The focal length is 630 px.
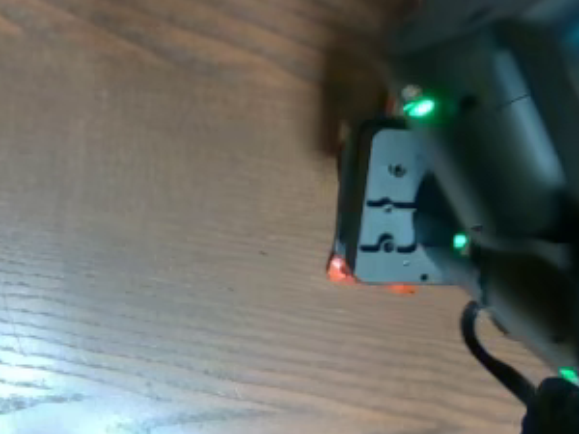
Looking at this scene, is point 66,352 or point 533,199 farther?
point 66,352

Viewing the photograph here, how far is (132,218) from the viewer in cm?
33.0

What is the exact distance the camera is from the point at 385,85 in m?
0.366

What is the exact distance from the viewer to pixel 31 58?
30.6 centimetres

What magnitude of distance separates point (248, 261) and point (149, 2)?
0.150 m

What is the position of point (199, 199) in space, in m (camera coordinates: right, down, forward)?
(-0.050, -0.010, 0.340)

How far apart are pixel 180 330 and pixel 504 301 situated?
19.6 centimetres

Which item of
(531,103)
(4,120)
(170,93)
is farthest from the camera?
(170,93)

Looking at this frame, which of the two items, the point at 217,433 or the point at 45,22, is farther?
the point at 217,433

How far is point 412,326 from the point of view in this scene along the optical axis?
0.387m

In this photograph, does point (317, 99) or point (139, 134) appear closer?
point (139, 134)

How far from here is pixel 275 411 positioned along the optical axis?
0.366 meters

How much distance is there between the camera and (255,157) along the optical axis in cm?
34.7

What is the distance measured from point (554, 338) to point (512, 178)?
4.9cm

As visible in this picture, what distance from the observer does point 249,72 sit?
0.341 metres

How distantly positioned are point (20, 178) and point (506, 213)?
243 mm

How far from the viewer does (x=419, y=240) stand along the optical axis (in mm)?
259

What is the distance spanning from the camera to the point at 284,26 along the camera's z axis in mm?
345

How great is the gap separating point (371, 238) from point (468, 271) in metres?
0.048

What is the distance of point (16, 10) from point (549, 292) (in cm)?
27.3

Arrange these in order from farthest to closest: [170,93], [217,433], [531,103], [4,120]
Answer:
[217,433] > [170,93] > [4,120] > [531,103]

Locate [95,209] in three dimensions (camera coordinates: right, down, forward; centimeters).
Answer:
(-10.3, -0.4, 32.3)

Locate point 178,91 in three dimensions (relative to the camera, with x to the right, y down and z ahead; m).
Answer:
(-0.060, -0.067, 0.331)
